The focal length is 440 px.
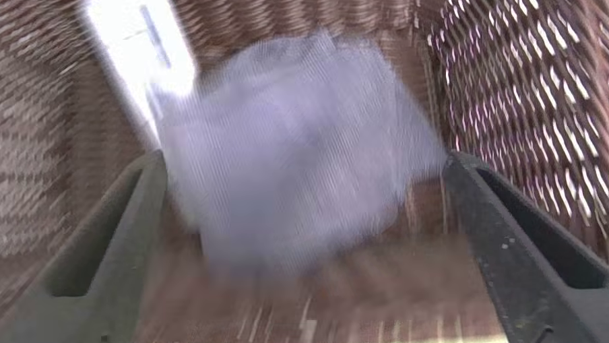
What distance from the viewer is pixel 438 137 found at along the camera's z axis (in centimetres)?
28.3

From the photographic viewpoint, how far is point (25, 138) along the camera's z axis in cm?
23.4

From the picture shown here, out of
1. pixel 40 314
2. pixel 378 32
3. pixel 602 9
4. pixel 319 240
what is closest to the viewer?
pixel 40 314

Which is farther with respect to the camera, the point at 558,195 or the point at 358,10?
the point at 358,10

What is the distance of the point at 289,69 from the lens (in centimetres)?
28.6

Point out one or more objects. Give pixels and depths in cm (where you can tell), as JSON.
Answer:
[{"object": "cloth", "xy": [293, 155], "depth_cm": 27.5}, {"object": "dark basket", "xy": [515, 53]}]

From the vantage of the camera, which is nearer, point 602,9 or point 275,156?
point 602,9

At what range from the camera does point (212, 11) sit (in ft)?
0.875

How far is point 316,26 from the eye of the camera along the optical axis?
28.7cm

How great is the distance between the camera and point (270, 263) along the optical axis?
257mm

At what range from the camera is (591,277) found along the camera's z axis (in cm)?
8.4

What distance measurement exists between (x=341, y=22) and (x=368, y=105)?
2.25 inches

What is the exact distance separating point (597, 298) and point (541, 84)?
0.557ft

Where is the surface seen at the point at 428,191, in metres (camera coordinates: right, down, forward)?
(0.076, 0.012, 0.274)

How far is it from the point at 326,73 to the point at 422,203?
103mm

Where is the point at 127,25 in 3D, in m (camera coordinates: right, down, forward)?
(-0.108, -0.089, 0.258)

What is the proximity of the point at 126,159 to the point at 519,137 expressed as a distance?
22.8cm

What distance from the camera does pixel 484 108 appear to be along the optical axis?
10.19 inches
